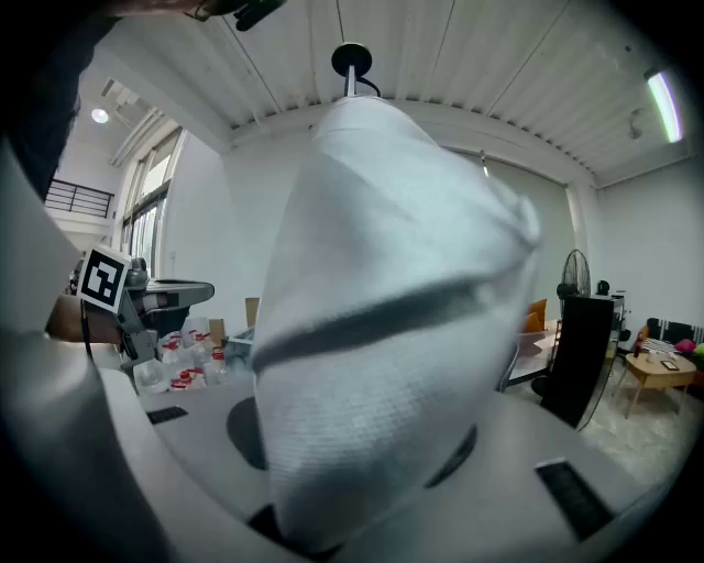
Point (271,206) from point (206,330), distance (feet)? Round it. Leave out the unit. 5
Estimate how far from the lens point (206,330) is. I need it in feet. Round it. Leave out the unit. 4
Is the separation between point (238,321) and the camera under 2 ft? No
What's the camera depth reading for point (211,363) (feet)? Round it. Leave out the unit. 3
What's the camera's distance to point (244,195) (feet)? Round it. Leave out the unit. 4
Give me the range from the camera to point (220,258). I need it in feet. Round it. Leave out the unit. 4
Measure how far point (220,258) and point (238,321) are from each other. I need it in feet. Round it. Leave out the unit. 2
